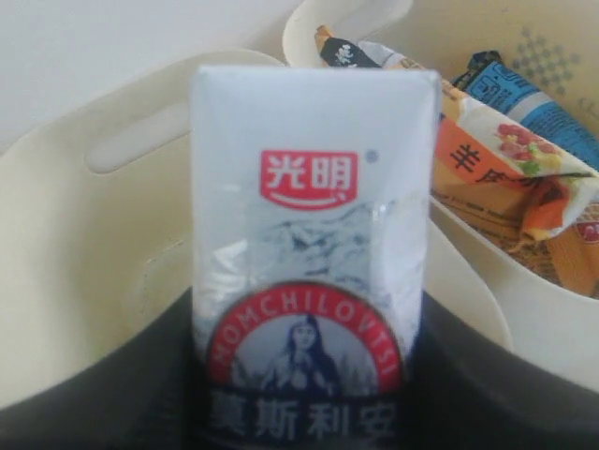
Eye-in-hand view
Q1. What is the distance between the camera and the spot at 256,334? Reply in plain English.
A1. About 81 millimeters.

Q2. i need the depth for the spot at 493,251
Reply in plain English.
A2. 171 millimeters from the camera.

Q3. Could you work out the distance between the spot at 261,344 and the carton at pixel 313,187? Reply in plain English.
A3. ~28 millimeters

Q4. What distance is there between the spot at 437,49 and the spot at 542,26? Reply in plain English.
A4. Just about 72 millimeters.

